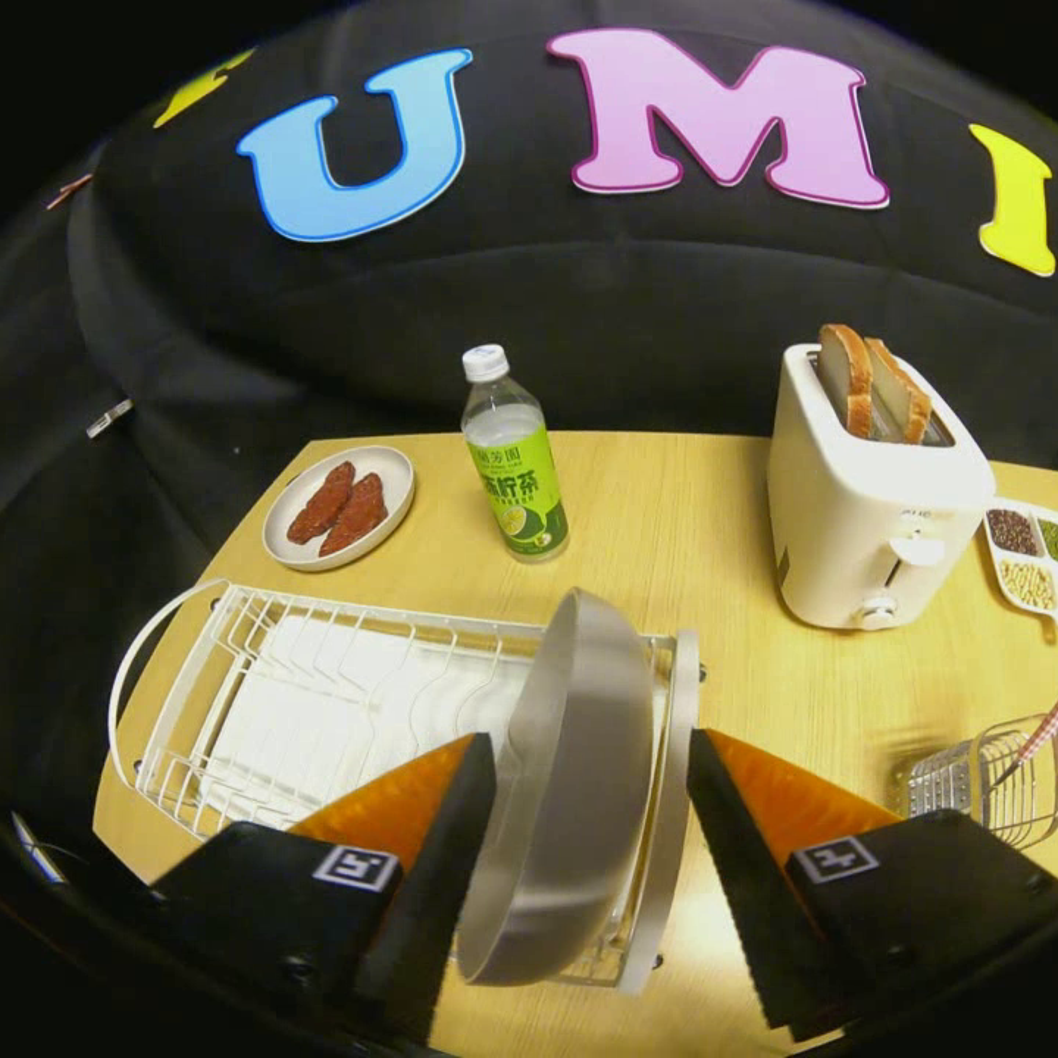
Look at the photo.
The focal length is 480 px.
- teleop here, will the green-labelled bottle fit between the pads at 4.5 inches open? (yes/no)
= Yes.
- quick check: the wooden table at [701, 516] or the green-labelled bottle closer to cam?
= green-labelled bottle
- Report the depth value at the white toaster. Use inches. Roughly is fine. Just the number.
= 9
